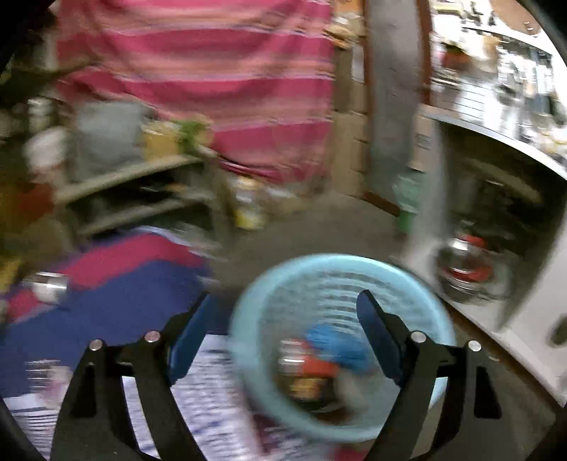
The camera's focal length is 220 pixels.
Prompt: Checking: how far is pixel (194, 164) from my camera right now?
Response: 0.892 m

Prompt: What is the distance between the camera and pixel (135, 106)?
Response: 0.657 m

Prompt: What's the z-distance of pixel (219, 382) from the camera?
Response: 0.165 m

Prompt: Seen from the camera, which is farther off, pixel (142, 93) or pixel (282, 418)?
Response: pixel (142, 93)

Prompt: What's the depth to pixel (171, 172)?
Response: 0.931 m

